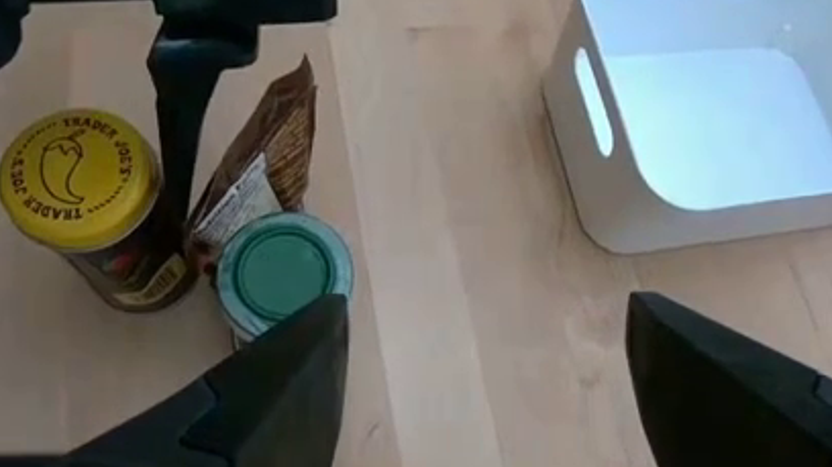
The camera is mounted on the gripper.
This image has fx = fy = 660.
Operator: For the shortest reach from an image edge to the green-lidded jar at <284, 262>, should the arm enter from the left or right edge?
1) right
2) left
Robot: 2
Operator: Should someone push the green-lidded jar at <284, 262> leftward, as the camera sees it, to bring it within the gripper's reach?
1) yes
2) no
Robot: 2
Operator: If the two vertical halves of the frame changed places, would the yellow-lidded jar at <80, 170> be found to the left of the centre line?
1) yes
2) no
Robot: 2
